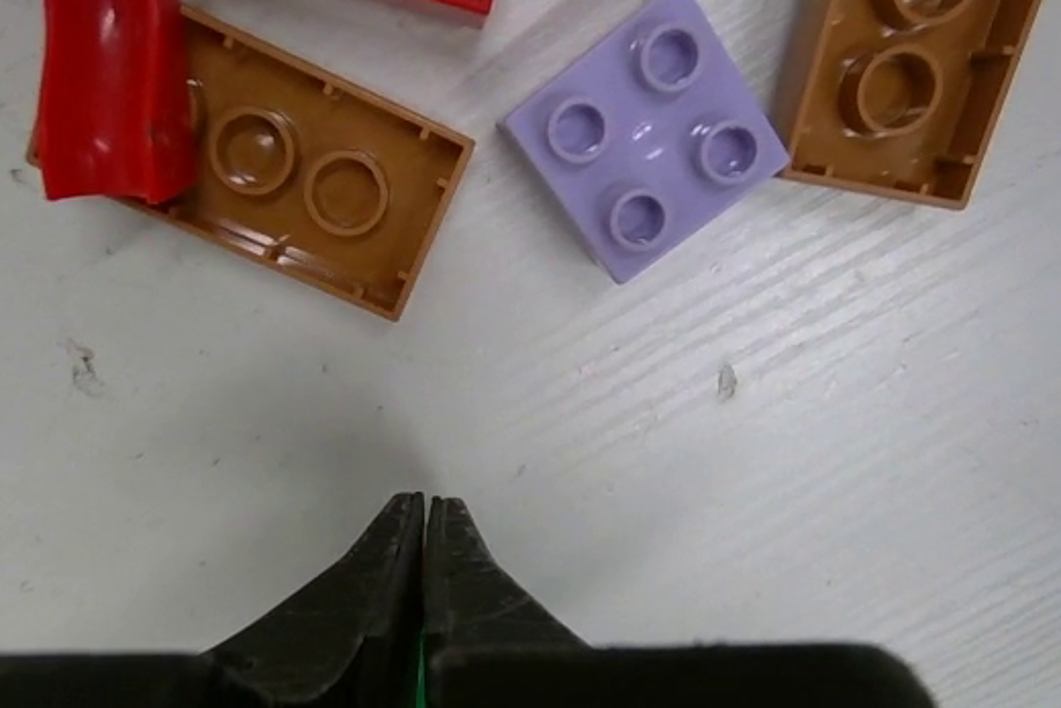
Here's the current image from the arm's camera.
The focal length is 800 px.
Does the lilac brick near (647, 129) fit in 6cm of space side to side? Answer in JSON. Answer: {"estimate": true}
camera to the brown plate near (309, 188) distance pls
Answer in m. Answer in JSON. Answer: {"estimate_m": 0.125}
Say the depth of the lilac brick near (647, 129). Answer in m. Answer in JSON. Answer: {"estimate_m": 0.117}
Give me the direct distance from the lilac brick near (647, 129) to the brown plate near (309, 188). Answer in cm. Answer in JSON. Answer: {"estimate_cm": 5.2}
